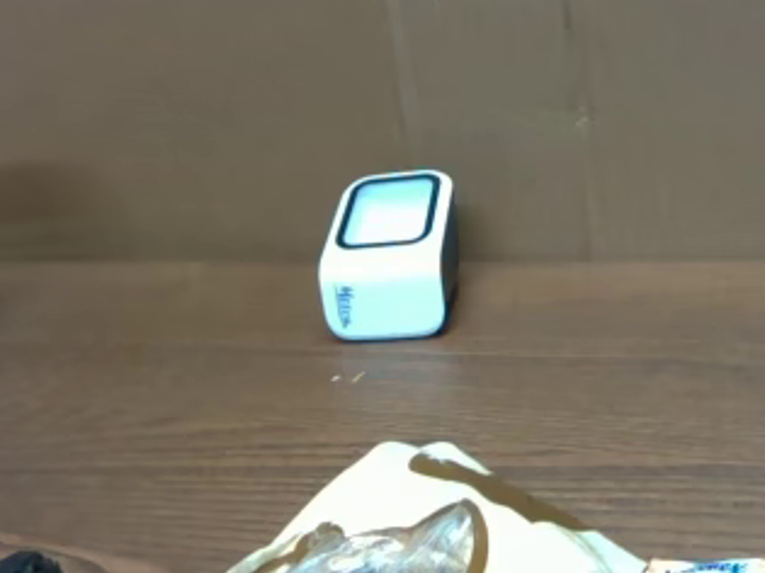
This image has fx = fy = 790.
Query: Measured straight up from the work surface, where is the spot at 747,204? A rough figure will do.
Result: 44 millimeters
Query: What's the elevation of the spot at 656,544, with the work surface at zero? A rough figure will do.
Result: 0 millimeters
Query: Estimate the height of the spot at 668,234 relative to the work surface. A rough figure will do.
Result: 20 millimeters
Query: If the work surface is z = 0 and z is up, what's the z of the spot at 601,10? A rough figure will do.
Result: 192 millimeters
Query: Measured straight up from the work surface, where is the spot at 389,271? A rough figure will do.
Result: 54 millimeters
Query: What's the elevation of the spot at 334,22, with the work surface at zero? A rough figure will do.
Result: 207 millimeters
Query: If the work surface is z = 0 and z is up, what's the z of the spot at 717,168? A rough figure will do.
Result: 73 millimeters
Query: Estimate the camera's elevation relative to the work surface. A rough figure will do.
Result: 256 millimeters
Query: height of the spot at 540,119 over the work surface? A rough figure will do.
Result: 116 millimeters
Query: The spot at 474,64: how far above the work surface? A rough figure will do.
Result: 163 millimeters
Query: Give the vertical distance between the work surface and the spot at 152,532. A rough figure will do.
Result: 0 millimeters
